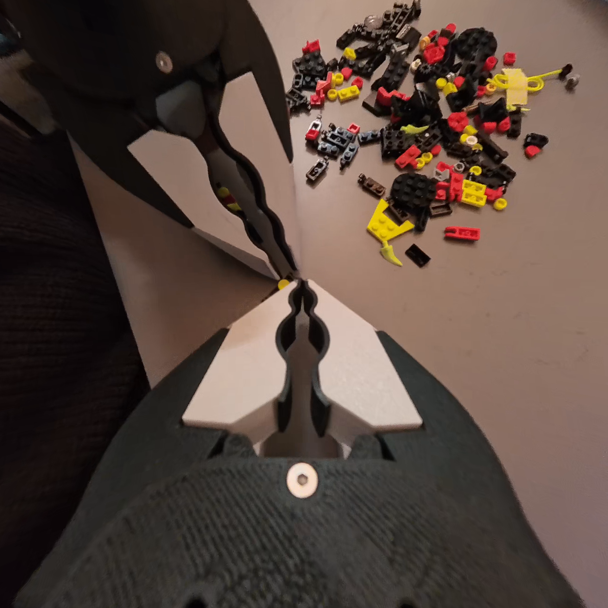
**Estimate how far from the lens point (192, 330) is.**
About 17.6 centimetres.

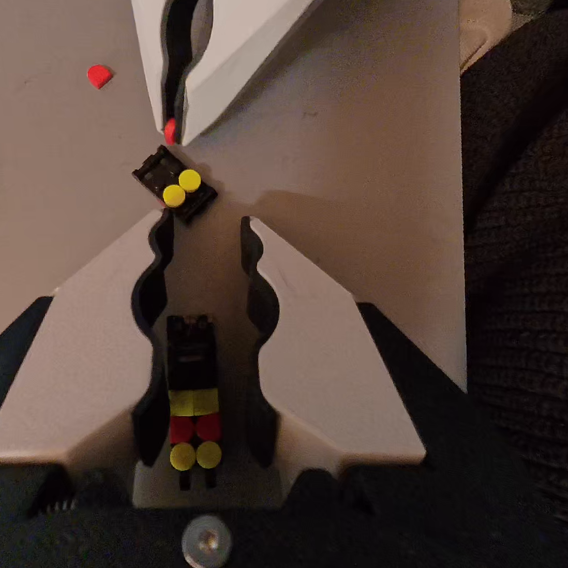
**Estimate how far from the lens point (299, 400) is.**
About 7.5 centimetres.

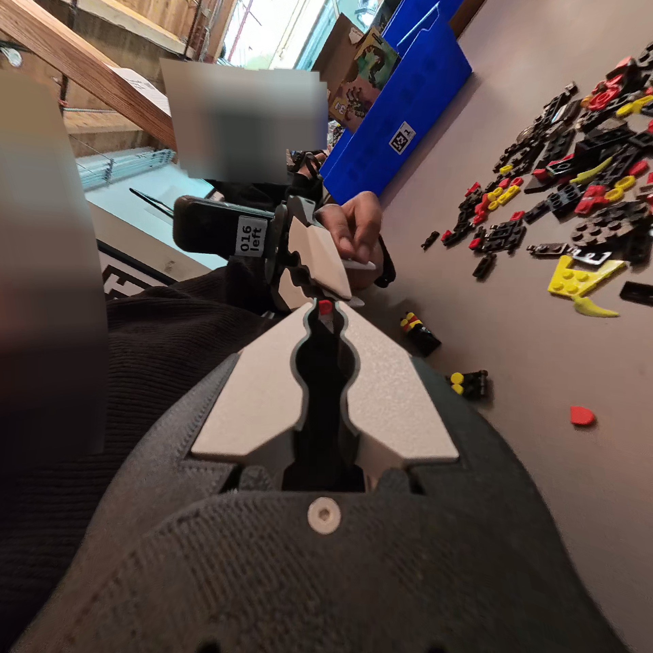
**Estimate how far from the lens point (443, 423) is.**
About 7.2 centimetres.

